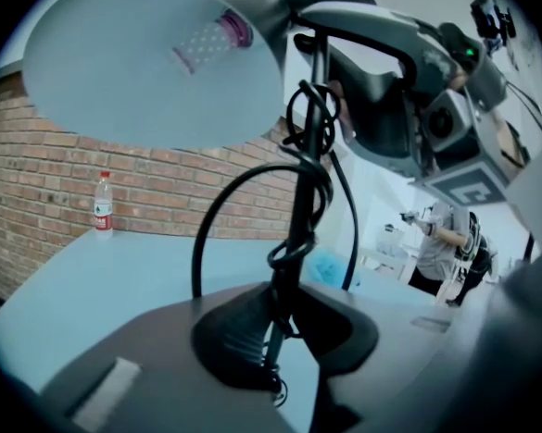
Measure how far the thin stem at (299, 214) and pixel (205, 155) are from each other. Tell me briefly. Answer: Around 588 mm.
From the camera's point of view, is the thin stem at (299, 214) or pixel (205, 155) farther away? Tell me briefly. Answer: Probably pixel (205, 155).
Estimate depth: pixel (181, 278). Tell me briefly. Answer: Looks like 328 mm.
